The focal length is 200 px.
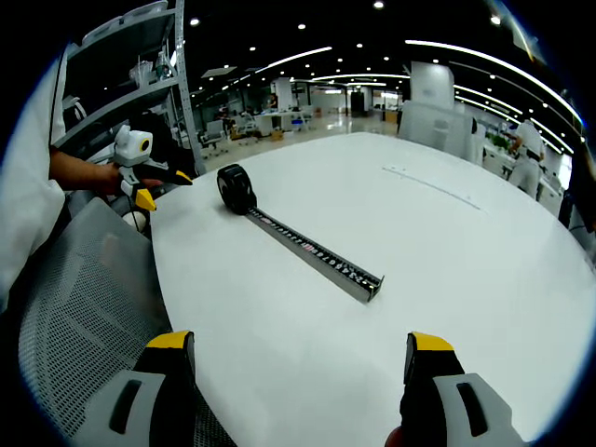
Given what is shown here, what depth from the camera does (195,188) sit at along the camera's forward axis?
531 mm

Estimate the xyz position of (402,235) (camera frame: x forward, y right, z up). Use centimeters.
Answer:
(25.2, 14.4, 0.2)

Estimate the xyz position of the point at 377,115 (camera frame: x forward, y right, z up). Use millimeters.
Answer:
(4716, 2270, 3567)

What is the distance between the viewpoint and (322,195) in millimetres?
379

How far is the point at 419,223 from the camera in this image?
26.6cm

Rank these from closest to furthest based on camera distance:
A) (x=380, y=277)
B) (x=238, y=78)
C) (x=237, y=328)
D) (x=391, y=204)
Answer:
(x=237, y=328) < (x=380, y=277) < (x=391, y=204) < (x=238, y=78)

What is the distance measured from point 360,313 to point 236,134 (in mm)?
5470

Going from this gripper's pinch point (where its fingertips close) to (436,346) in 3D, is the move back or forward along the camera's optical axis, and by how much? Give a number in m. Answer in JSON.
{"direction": "back", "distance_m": 0.050}

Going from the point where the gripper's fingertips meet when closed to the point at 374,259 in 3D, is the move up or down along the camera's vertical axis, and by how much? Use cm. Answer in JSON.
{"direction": "up", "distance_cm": 3.5}

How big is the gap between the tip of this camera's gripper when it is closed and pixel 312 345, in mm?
44

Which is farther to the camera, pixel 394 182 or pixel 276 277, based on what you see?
pixel 394 182

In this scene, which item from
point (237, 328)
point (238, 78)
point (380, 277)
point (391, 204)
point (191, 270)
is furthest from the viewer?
point (238, 78)

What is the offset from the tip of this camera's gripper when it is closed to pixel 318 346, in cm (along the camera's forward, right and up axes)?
(2.7, 1.1, -3.4)

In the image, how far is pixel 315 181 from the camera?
44.1cm

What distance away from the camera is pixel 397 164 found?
1.615ft

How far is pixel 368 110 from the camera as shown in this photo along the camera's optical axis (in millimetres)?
4893

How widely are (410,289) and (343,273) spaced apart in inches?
3.06

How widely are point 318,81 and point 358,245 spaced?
21.779 ft

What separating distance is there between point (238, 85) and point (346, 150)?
20.200 feet

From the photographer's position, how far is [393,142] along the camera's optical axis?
71.3 cm

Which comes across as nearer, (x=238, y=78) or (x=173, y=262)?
(x=173, y=262)

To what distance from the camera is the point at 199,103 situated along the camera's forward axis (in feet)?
13.914

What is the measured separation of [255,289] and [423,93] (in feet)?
15.932

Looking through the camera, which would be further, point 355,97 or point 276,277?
point 355,97

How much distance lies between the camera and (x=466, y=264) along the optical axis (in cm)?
19.4

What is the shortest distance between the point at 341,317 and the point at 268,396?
0.324ft

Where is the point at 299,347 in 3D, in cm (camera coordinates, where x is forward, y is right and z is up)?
(15.3, -0.1, -9.7)
